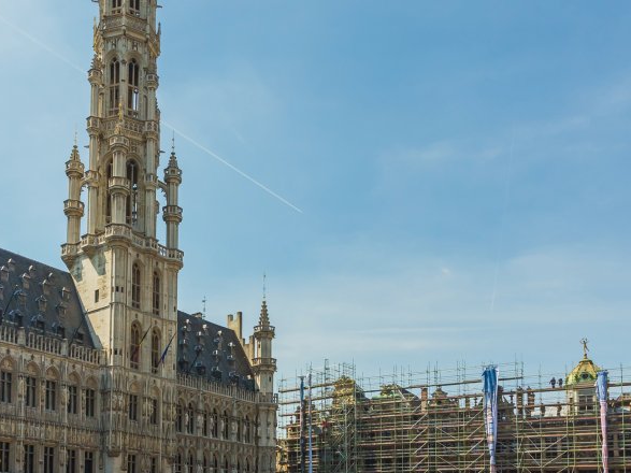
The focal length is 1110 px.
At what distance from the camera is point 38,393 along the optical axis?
74.0 m

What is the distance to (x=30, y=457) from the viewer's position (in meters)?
73.1

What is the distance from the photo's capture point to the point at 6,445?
2807 inches

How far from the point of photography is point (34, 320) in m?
77.1

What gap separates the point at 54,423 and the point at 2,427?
4900mm

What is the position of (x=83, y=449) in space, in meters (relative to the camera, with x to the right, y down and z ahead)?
(-16.37, 15.06, 77.50)

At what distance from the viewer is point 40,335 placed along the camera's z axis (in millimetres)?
75232

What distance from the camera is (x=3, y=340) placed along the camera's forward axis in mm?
71721

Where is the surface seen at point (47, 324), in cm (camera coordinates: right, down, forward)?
(-1917, 628, 7853)

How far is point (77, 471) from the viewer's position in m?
76.6

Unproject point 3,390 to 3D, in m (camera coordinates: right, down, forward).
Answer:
(-20.41, 10.12, 71.60)

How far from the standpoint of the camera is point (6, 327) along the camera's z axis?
239 feet

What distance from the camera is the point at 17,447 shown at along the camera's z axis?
71.6 m
